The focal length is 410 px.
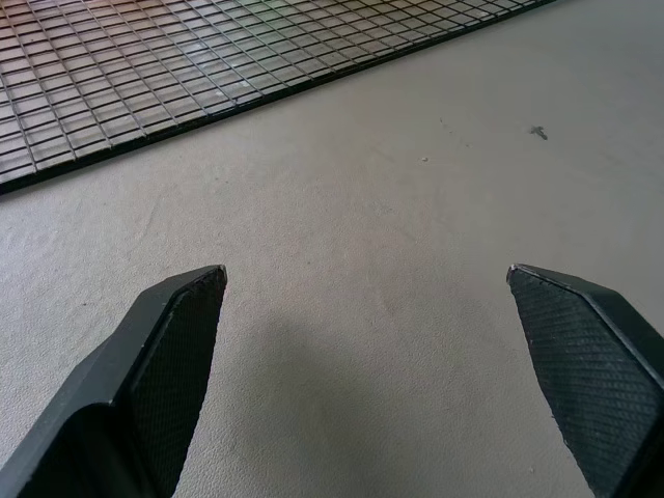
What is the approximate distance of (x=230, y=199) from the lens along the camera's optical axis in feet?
0.49

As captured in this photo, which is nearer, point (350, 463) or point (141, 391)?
point (141, 391)

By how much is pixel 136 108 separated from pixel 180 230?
0.07 metres

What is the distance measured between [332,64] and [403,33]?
0.06 meters

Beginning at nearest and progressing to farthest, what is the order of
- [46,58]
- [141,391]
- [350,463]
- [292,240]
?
[141,391], [350,463], [292,240], [46,58]

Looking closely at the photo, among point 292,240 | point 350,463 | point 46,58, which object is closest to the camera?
point 350,463

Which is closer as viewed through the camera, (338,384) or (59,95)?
(338,384)

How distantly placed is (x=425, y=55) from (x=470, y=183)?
10.3 cm

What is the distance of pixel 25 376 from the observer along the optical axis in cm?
10.4

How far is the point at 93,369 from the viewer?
0.06 m

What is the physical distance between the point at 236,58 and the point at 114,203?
0.10 meters

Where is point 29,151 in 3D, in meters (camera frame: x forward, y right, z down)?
(0.156, -0.117, -0.037)

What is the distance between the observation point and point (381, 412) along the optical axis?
104 mm

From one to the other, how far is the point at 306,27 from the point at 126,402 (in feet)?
0.75

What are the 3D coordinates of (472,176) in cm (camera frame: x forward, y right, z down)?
(16.4, 5.5, -2.9)

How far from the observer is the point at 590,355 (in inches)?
2.78

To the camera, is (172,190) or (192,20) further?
(192,20)

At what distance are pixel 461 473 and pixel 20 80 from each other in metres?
0.24

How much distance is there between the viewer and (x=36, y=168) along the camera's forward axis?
0.15 metres

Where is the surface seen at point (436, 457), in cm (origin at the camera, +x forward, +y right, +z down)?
(9.8, 2.4, 5.0)

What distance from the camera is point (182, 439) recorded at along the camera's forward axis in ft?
0.24

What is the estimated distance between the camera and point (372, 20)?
24.1cm

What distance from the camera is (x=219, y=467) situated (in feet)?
0.30
